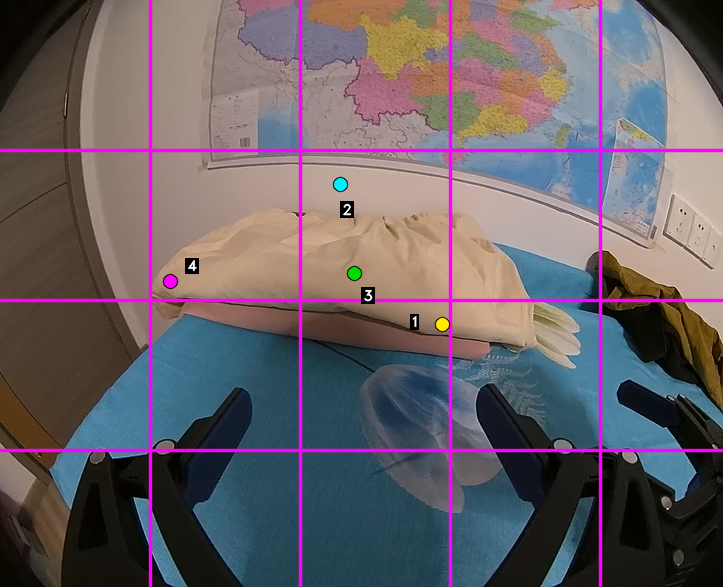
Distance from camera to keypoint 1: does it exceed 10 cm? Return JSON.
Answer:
{"value": true}
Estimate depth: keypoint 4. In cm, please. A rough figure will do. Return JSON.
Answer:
{"value_cm": 30}
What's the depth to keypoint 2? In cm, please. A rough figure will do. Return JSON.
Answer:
{"value_cm": 43}
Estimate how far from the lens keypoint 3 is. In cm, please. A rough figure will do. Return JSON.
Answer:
{"value_cm": 25}
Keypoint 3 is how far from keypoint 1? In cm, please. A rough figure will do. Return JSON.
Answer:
{"value_cm": 9}
